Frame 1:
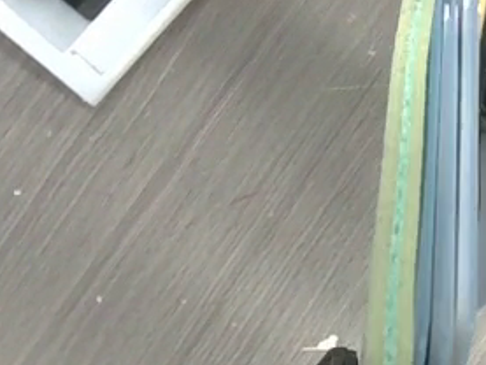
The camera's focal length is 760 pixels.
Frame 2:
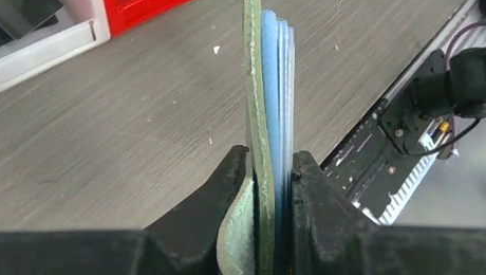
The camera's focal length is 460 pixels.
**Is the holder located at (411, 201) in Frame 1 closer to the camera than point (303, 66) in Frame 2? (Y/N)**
Y

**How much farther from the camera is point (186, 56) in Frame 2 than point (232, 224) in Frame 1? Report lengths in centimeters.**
7.7 centimeters

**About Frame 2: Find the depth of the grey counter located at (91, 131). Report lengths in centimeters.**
44.9 centimeters

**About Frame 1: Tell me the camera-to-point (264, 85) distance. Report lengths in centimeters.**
44.1 centimeters

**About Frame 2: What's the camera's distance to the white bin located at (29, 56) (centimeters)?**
39.1 centimeters

